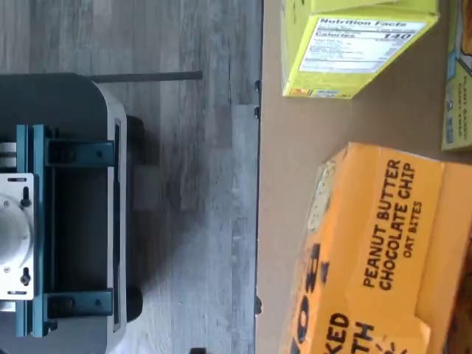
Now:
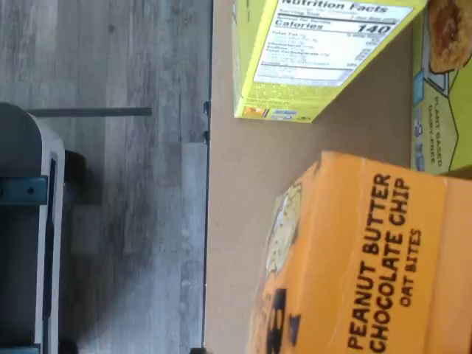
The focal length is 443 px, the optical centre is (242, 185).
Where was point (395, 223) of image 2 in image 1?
[402, 197]
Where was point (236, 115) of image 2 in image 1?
[284, 94]
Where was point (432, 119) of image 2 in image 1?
[461, 96]
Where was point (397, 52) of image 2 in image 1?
[434, 32]
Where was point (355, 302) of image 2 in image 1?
[370, 253]
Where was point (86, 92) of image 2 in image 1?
[142, 58]
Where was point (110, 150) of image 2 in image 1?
[165, 113]
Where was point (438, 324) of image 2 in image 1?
[432, 271]
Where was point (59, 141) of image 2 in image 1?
[121, 108]
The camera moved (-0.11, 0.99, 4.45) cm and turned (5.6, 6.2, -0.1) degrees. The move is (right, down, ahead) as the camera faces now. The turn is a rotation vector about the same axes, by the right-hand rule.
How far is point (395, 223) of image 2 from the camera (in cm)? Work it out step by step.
In image 1: (402, 197)
Lens distortion: small
With the camera's turn undone = (402, 197) rotated by (-5.6, -6.2, 0.1) degrees = (351, 240)
Parallax in x = 351 - 395 = -44 px
Pixels from centre = 351 - 242 = 109 px
Depth = (focal length * move right - pixels from centre * move ahead) / parallax = (443 * (-0.11) - 109 * 4.45) / (-44) = (-48.73 - 485.05) / (-44) = -533.78 / (-44) = 12.1 cm
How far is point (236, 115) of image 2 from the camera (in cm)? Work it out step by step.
In image 1: (284, 94)
Lens distortion: small
With the camera's turn undone = (284, 94) rotated by (-5.6, -6.2, 0.1) degrees = (236, 139)
Parallax in y = 139 - 115 = 24 px
Pixels from centre = 139 - 185 = -46 px
Depth = (focal length * move down - pixels from centre * move ahead) / parallax = (443 * 0.99 - (-46) * 4.45) / 24 = (438.57 - (-204.7)) / 24 = 643.27 / 24 = 26.8 cm
